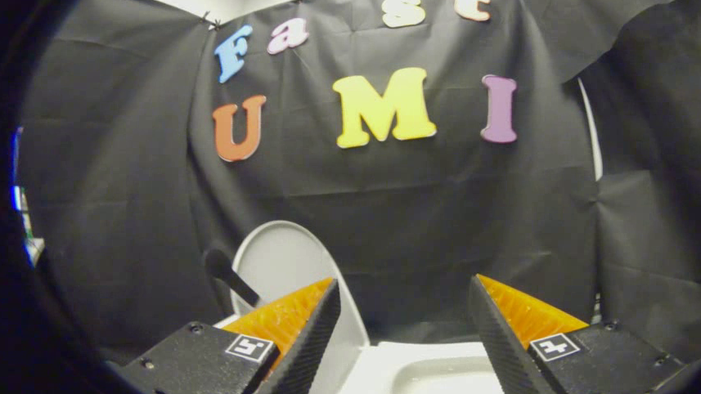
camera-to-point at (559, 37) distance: 576mm.
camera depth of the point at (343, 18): 974mm.
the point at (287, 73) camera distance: 1046mm.
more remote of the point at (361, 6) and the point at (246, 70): The point at (246, 70).
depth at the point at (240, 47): 1091mm.
